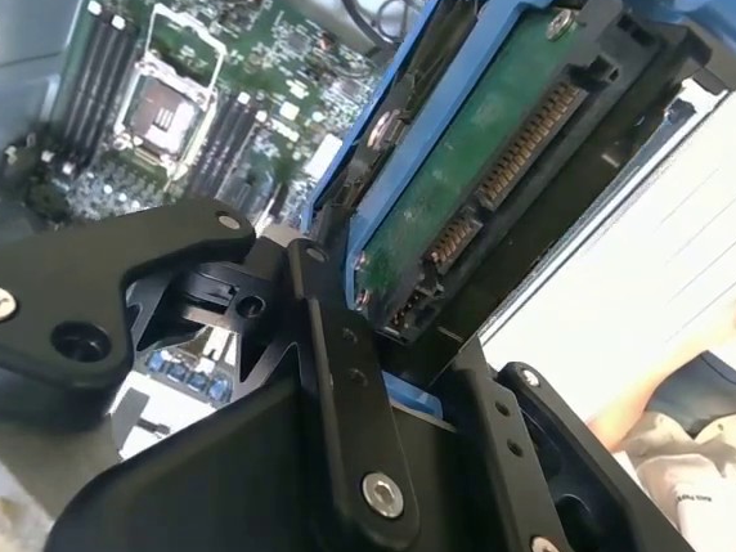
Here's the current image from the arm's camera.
<question>Give the 3D distance separating the spot at (348, 209) and the disk located at (489, 173).</question>
<answer>about 6 centimetres</answer>
<question>For the spot at (528, 184) and the spot at (348, 209), which is farther from the camera?</question>
<answer>the spot at (348, 209)</answer>
<question>Who's farther from the camera here, the disk located at (489, 173) or the spot at (726, 445)?</question>
<answer>the spot at (726, 445)</answer>
<question>Would the spot at (198, 82) be more than 100 centimetres from the camera in this shot? Answer yes or no.</question>
<answer>no</answer>
<question>Find the distance between the spot at (454, 538) and the camera.</question>
<answer>about 8 centimetres</answer>
